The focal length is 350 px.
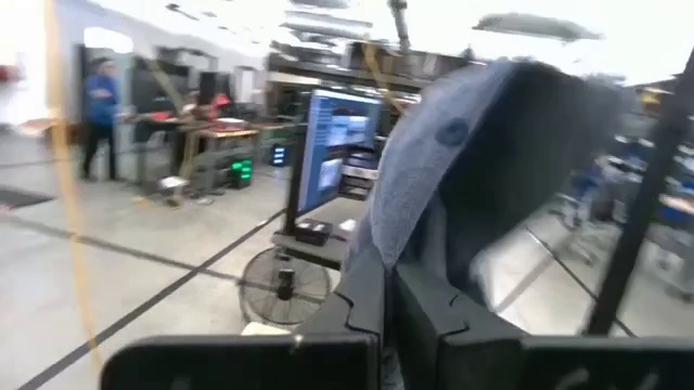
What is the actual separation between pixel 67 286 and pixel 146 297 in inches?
20.29

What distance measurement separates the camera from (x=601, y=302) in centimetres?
64.8

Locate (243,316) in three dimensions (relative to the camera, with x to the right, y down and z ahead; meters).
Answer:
(-0.743, 0.826, 2.445)

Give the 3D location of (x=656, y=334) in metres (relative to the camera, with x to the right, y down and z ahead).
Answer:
(2.733, 1.209, 3.099)

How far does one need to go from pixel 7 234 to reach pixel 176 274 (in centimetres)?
147.1

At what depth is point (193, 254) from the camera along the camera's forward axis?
319.0cm

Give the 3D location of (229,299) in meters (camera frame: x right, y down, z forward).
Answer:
(-0.905, 0.758, 2.628)

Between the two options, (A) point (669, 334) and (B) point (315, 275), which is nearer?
(B) point (315, 275)

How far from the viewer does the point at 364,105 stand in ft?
4.885

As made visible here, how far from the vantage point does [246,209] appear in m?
4.547

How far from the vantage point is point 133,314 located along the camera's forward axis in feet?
7.446

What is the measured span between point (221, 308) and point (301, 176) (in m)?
1.774

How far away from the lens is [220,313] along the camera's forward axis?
2455 millimetres

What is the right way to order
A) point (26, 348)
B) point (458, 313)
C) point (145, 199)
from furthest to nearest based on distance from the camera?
point (145, 199)
point (26, 348)
point (458, 313)

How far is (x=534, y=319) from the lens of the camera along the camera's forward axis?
9.917 ft

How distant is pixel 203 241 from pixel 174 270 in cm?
64.0

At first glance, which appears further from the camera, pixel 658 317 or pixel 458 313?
pixel 658 317

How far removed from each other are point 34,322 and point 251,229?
2.095 metres

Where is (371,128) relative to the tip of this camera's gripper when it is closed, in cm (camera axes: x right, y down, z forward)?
(9.3, -35.6, 157.5)

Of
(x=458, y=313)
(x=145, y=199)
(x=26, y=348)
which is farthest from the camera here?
(x=145, y=199)

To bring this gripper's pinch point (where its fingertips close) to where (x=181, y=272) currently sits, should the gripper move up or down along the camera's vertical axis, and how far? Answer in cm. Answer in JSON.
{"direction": "down", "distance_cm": 58.7}

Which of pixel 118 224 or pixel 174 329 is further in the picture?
pixel 118 224

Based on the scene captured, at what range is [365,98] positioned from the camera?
1477 millimetres

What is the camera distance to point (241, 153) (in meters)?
5.352

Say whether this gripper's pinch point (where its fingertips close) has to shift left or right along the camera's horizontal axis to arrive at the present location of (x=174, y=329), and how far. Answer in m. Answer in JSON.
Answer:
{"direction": "left", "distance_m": 1.122}

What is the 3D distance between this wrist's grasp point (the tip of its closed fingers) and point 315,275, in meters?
2.231

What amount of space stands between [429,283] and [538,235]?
5.859 metres
